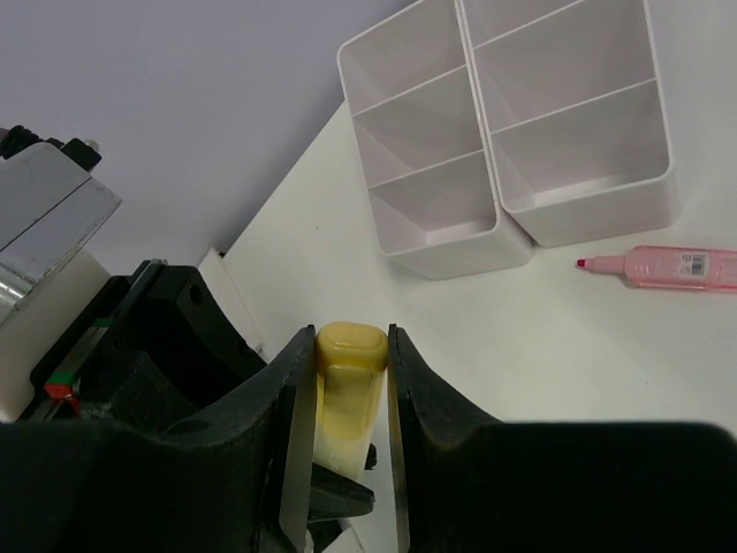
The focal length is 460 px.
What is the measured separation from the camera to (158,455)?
0.137ft

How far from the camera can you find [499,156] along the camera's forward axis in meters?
0.29

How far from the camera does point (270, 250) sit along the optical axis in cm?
53.0

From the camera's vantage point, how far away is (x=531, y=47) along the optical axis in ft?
0.92

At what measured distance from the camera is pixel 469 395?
0.34 meters

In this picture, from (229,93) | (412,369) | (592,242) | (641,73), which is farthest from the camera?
(229,93)

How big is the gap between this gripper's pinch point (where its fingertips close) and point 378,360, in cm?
1.3

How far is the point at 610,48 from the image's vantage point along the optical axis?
0.28 m

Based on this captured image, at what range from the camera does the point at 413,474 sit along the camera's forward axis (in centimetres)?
6.1

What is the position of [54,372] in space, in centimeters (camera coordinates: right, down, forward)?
(-9.4, 2.8, 13.4)

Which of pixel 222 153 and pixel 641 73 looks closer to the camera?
pixel 641 73

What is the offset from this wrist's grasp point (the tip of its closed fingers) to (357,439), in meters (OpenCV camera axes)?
(0.000, 0.040, 0.018)

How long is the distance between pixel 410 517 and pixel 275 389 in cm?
3.8

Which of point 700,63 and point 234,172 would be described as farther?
point 234,172

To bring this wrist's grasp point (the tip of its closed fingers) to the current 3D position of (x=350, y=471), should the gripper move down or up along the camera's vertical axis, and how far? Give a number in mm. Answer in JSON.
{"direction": "down", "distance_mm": 59}

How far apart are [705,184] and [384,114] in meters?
0.22

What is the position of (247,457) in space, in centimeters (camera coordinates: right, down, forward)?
(-1.6, 2.3, 5.9)

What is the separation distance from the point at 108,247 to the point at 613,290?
1.707ft

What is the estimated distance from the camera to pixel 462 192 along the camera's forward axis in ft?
1.09

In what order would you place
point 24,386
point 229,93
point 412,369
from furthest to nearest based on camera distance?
1. point 229,93
2. point 24,386
3. point 412,369

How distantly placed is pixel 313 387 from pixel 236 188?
0.48 metres

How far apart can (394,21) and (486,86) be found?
0.08m

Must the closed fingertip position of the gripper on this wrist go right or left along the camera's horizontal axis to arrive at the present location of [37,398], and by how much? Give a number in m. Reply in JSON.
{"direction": "left", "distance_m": 0.093}

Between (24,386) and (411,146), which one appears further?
(411,146)

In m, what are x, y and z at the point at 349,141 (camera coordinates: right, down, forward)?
(-0.023, -0.153, 0.500)

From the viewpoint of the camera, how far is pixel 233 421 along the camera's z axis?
3.04 inches

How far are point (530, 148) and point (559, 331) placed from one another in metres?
0.13
